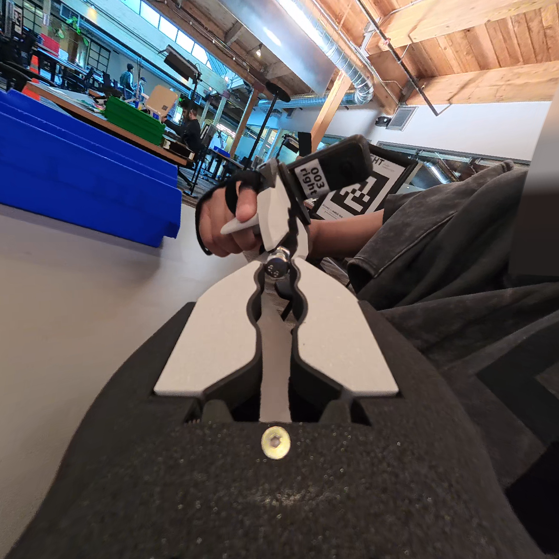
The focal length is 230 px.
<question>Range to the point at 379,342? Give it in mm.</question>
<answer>76 mm</answer>
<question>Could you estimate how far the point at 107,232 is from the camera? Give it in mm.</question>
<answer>338 mm</answer>
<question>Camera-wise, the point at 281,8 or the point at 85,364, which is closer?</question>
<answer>the point at 85,364</answer>
